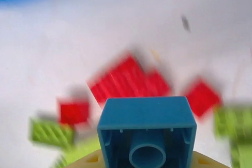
claw alignment to the light blue brick at (146, 132) - 0.001 m left, 0.027 m up
